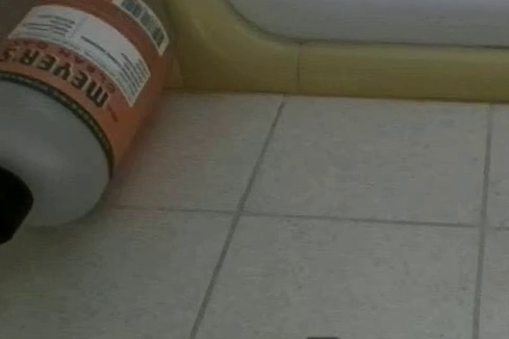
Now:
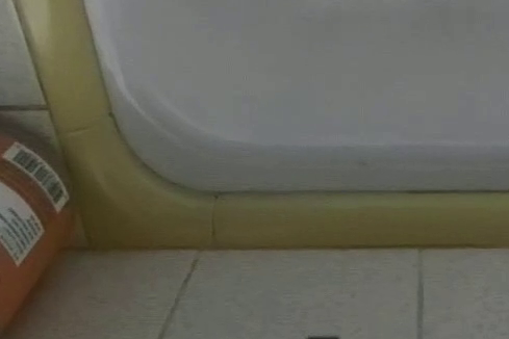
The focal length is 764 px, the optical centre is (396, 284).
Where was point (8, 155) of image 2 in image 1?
[117, 0]
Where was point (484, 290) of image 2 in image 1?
out of view
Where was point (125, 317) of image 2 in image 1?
[221, 157]
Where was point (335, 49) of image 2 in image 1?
out of view
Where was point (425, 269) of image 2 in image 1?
[494, 125]
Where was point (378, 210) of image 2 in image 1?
[453, 64]
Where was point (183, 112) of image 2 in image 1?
out of view
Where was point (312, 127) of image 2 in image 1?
out of view
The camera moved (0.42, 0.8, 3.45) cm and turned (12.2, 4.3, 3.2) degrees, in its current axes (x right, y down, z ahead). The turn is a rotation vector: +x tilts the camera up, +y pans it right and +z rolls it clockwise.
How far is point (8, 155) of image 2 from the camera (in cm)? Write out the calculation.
In image 1: (117, 0)
Lens distortion: small
Corrected for the turn = (117, 0) rotated by (-12.2, -4.3, -3.2) degrees = (56, 185)
Shift in x = 56 - 8 = 48 px
Pixels from centre = 56 - 396 = -340 px
Depth = (focal length × move right - pixels from centre × move ahead) / shift = (764 × 0.42 - (-340) × 3.45) / 48 = (320.88 - (-1173)) / 48 = 1493.88 / 48 = 31.1 cm
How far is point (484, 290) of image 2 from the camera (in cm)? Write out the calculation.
In image 1: out of view, so can't triangulate
Depth ≈ 34.2 cm
